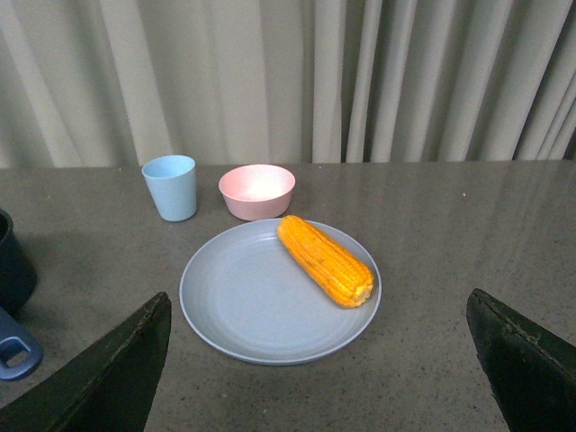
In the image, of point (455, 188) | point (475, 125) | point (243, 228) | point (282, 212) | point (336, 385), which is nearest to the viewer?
point (336, 385)

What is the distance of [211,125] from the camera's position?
708mm

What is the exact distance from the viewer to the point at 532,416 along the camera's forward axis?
0.252 ft

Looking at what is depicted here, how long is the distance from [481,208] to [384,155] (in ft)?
0.720

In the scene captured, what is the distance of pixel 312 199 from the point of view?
23.91 inches

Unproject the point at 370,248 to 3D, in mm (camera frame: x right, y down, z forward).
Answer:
(113, 39, 493)

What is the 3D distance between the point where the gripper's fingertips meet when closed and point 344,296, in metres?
0.289

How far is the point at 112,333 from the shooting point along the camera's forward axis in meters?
0.080

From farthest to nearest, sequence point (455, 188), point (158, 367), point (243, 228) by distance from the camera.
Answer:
point (455, 188) > point (243, 228) > point (158, 367)

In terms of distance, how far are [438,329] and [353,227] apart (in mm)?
201

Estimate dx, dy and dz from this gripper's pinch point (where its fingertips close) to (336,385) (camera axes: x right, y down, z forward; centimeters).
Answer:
(3.6, 12.8, 22.5)

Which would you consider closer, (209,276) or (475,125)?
(209,276)

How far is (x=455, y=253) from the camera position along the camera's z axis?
48.4 cm

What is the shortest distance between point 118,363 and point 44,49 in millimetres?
710

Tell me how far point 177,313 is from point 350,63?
507mm

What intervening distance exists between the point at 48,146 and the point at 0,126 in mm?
90

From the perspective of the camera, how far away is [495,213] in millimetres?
570

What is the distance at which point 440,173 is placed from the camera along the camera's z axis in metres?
0.692

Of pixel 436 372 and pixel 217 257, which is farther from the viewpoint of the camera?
pixel 217 257

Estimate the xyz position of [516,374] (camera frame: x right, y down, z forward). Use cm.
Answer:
(5.2, 3.5, 8.1)

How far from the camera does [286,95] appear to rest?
66.8cm

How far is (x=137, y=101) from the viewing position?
64.0 cm

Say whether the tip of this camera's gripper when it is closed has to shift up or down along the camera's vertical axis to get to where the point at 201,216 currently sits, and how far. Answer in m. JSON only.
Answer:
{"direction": "up", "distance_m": 0.028}

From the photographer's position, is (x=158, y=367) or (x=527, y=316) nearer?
(x=158, y=367)

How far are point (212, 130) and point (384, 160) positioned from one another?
0.353 metres

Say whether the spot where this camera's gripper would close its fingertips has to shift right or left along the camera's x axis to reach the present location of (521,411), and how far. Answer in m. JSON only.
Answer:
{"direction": "right", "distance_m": 0.045}

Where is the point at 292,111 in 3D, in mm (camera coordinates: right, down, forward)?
(7, -211, 691)
